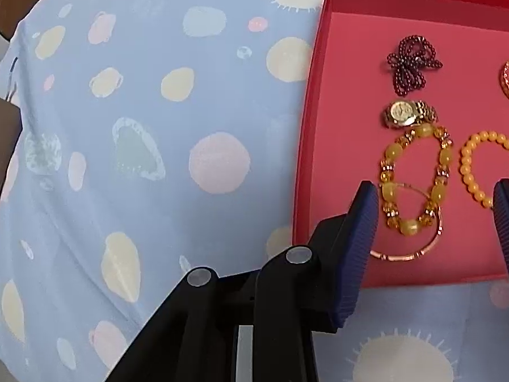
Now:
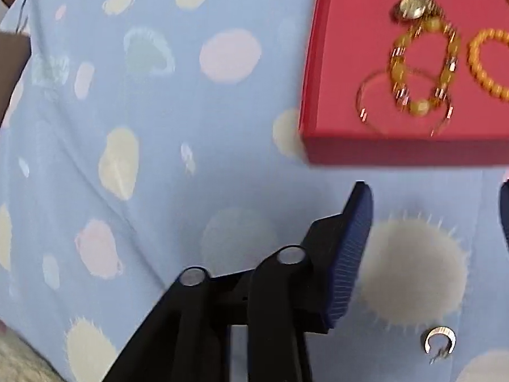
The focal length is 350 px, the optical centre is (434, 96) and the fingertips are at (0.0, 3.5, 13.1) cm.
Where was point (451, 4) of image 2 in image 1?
[444, 101]
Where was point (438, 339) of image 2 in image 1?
out of view
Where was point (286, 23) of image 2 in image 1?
[274, 126]
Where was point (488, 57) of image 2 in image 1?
[481, 162]
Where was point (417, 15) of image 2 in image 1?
[409, 123]
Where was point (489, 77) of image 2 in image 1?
[481, 189]
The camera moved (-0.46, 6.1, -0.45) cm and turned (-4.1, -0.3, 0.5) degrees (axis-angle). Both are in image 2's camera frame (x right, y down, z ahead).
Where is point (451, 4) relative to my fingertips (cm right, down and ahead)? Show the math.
In image 1: (444, 101)
Lens distortion: small
With the camera's turn undone = (444, 101) rotated by (4.1, 0.3, -0.5) degrees = (446, 76)
Parallax in y = 76 − 4 = 72 px
Pixels from centre = 76 − 96 = -20 px
Depth = (focal length × move down − pixels from centre × move ahead) ÷ parallax = (350 × 6.1 − (-20) × (-0.45)) ÷ 72 = (2135 − 9) ÷ 72 = 2126 ÷ 72 = 29.5 cm
Right of the camera ≈ 1.5 cm
Down from the camera ≈ -8.0 cm
From the fingertips = (right, down, depth) − fingertips = (1.5, -8.0, 29.5) − (0.0, 3.5, 13.1) = (1.5, -11.5, 16.4) cm
Would closing now pinch that exact spot? no
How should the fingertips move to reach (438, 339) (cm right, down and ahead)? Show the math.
In image 1: out of view, so can't triangulate
Estimated depth ≈ 15.5 cm
Right of the camera ≈ 0.2 cm
Down from the camera ≈ 13.0 cm
From the fingertips = (right, down, depth) − fingertips = (0.2, 13.0, 15.5) − (0.0, 3.5, 13.1) = (0.2, 9.5, 2.4) cm
Would closing now pinch that exact spot? no
